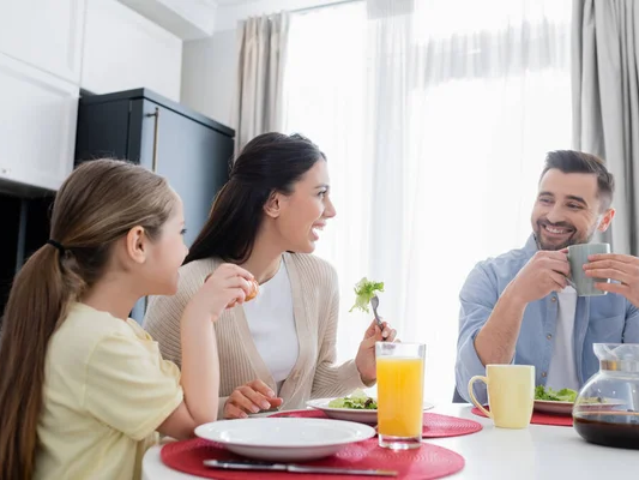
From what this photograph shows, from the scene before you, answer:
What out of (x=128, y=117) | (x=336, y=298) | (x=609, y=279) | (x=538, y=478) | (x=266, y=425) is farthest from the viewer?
(x=128, y=117)

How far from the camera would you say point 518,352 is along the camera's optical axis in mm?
1768

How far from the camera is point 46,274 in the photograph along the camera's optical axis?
1.03 metres

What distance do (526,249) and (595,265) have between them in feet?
1.93

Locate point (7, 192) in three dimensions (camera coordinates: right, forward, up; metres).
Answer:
(-1.41, 3.03, 0.21)

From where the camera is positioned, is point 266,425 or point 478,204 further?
point 478,204

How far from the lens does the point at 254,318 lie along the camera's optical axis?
1.69m

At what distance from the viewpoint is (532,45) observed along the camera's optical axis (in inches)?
126

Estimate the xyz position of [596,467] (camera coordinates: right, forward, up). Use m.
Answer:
(0.33, 0.79, -0.27)

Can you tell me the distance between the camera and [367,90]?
3548mm

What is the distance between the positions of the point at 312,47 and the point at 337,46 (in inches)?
6.0

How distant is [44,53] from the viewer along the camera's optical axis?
2.96m

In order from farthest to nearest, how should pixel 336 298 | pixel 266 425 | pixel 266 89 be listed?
pixel 266 89 → pixel 336 298 → pixel 266 425

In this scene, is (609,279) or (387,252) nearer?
(609,279)

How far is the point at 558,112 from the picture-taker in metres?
3.14

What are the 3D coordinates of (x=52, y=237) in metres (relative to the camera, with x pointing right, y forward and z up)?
(-0.45, 1.11, 0.01)

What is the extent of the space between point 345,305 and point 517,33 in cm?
161

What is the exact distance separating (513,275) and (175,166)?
2005 millimetres

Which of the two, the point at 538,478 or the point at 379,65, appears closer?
the point at 538,478

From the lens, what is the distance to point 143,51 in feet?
11.5

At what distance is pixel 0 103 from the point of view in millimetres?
2784

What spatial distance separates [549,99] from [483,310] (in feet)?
5.77

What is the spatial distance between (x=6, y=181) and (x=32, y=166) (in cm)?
13
